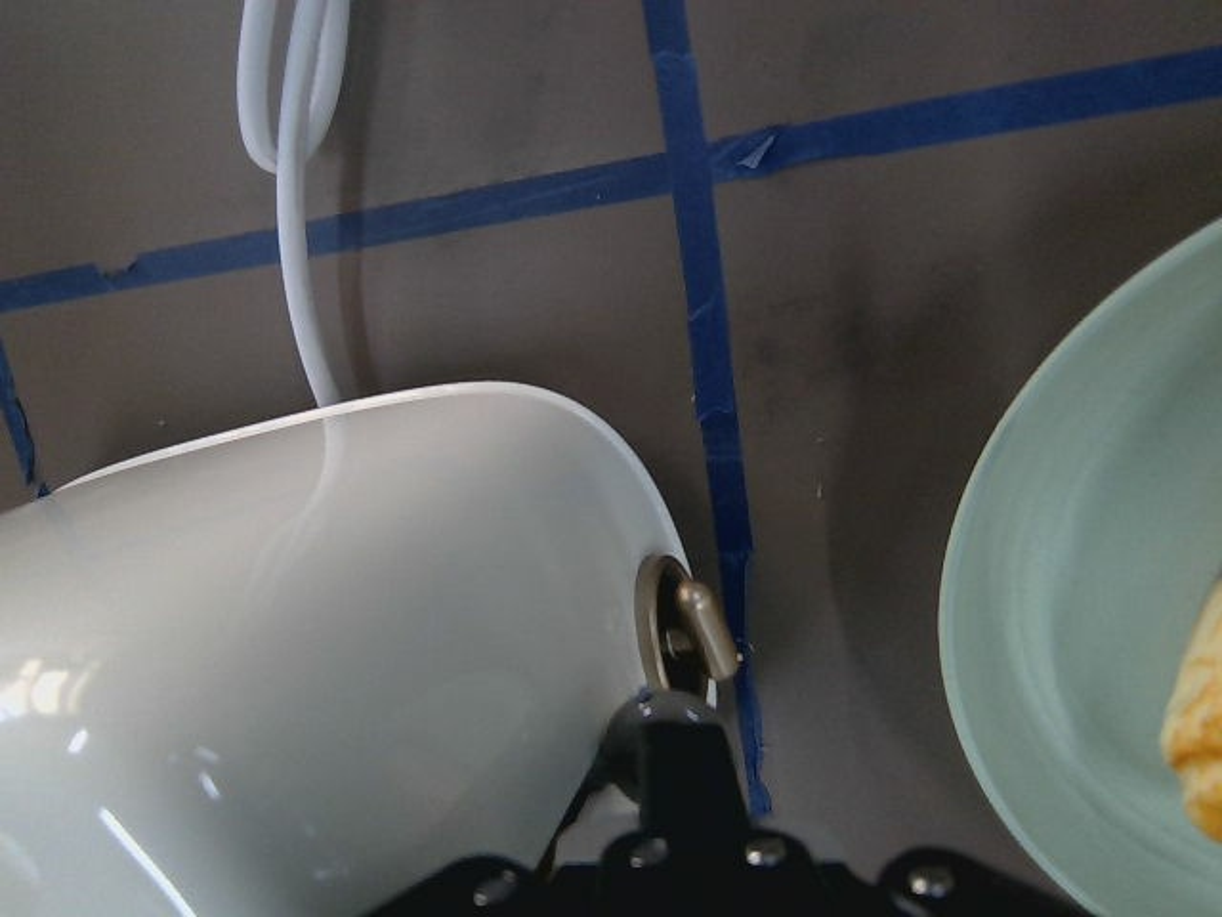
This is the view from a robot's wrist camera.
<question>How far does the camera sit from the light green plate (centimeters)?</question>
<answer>21.1</answer>
